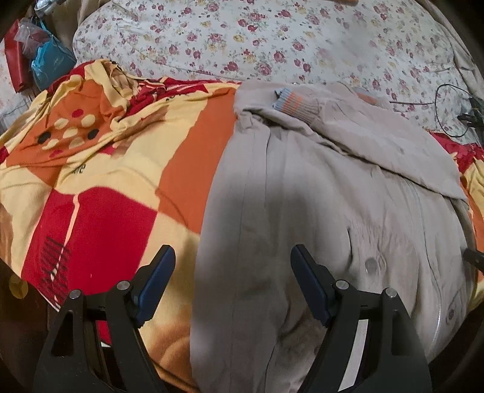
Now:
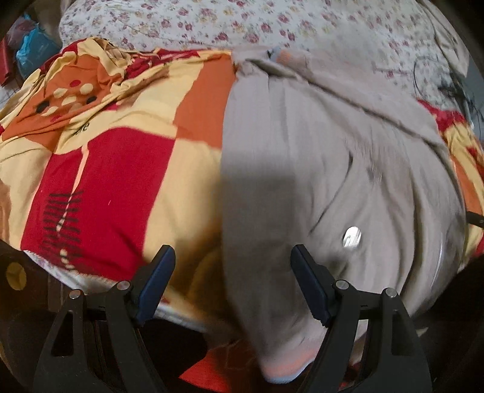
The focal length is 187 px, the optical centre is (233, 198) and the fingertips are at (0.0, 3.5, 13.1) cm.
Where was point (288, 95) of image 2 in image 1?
[291, 157]
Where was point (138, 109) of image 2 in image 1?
[127, 164]
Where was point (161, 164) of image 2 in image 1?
[141, 240]
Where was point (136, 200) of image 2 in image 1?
[118, 273]
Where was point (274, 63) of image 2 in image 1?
[279, 112]
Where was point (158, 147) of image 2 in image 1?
[140, 219]
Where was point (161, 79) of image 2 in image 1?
[157, 124]
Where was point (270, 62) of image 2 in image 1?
[274, 112]
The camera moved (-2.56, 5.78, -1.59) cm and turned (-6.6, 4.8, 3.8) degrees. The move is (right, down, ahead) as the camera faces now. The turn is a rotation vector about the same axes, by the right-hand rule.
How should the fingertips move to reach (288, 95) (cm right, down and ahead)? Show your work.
In image 1: (291, 157)
Lens distortion: too large to triangulate
Estimated depth ≈ 17.8 cm
Right of the camera ≈ 6.1 cm
Down from the camera ≈ -11.3 cm
From the fingertips = (right, down, depth) - fingertips = (6.1, -11.3, 17.8) - (0.0, 3.5, 13.1) = (6.1, -14.8, 4.7) cm
Is that point where the fingertips would close? no
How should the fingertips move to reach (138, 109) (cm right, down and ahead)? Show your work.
In image 1: (127, 164)
Lens distortion: too large to triangulate
Estimated depth ≈ 19.0 cm
Right of the camera ≈ -11.7 cm
Down from the camera ≈ -10.9 cm
From the fingertips = (right, down, depth) - fingertips = (-11.7, -10.9, 19.0) - (0.0, 3.5, 13.1) = (-11.7, -14.4, 5.9) cm
Is that point where the fingertips would close? no
